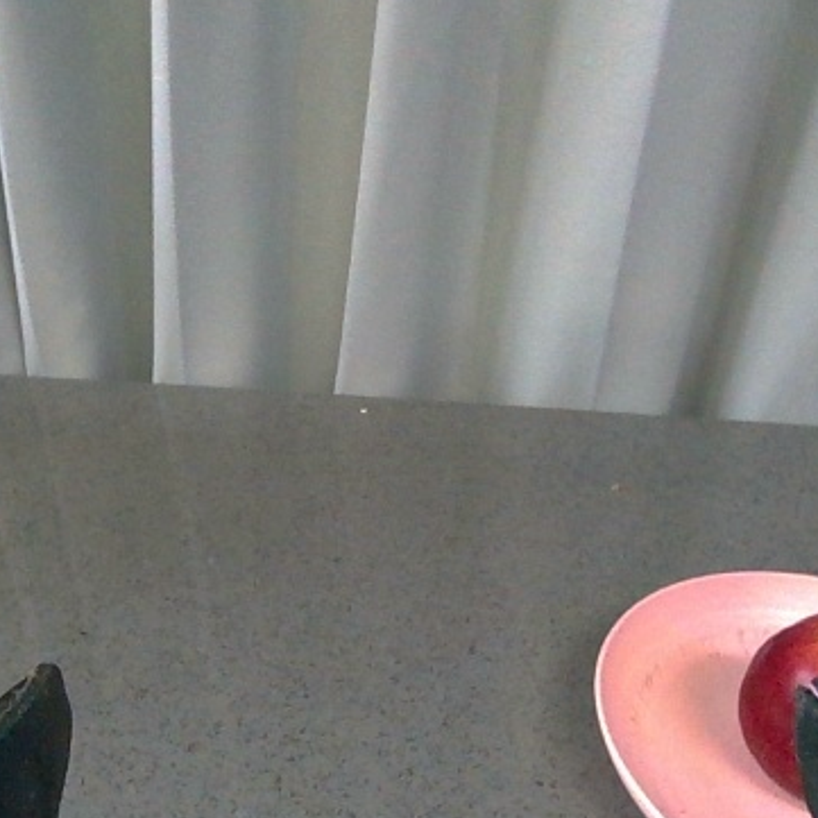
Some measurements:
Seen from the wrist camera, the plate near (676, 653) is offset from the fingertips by 6 in right.
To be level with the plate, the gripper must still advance 11 in.
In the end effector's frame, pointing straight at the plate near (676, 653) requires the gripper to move down.
